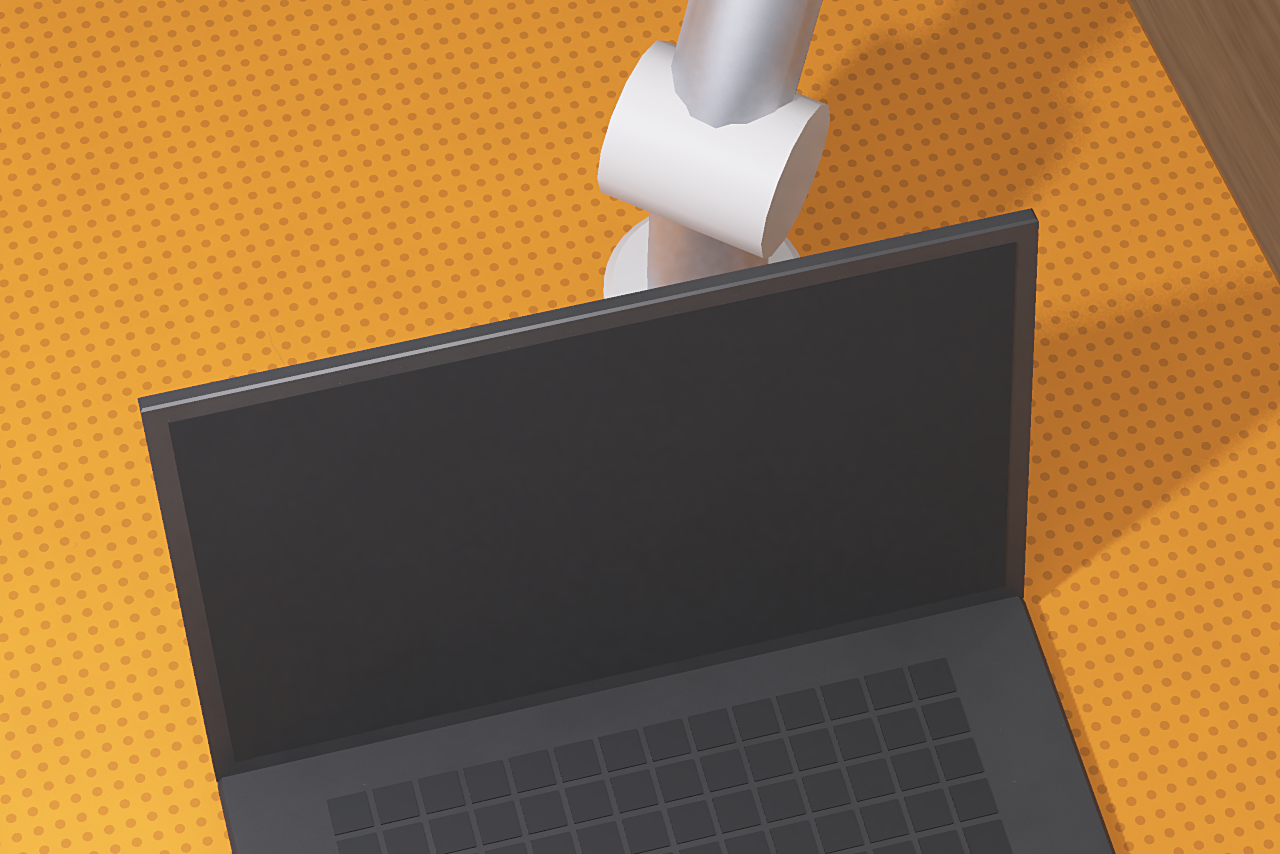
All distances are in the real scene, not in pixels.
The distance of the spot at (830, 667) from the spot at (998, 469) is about 0.1 m.
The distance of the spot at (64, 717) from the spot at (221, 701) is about 0.1 m.
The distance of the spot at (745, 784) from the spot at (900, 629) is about 0.1 m.
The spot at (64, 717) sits 1.5 m from the camera.
